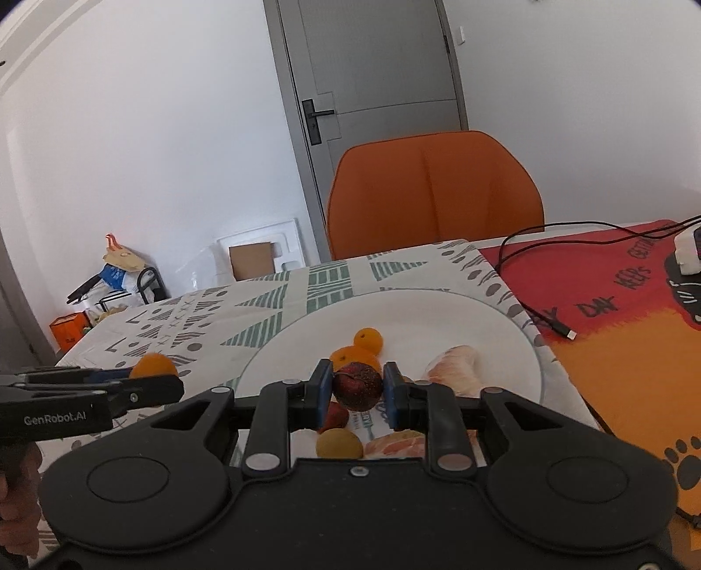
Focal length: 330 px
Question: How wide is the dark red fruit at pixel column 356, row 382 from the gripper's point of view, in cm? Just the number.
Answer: 2.0

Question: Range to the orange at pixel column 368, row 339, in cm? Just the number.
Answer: 26.0

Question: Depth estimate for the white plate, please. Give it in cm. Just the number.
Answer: 27.0

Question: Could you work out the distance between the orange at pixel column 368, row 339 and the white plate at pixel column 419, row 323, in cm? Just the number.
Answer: 4.6

